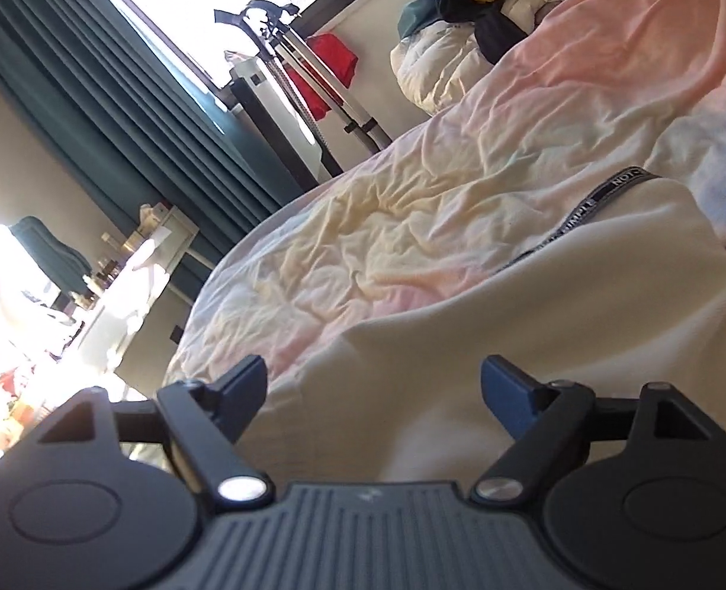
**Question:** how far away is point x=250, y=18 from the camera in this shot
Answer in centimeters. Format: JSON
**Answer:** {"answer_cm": 113.6}

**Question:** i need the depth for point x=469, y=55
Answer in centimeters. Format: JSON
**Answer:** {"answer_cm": 94.4}

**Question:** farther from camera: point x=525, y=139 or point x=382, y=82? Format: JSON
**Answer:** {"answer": "point x=382, y=82"}

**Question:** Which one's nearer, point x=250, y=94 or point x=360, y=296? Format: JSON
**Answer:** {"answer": "point x=360, y=296"}

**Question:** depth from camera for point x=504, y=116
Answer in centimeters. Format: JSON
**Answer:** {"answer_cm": 43.4}

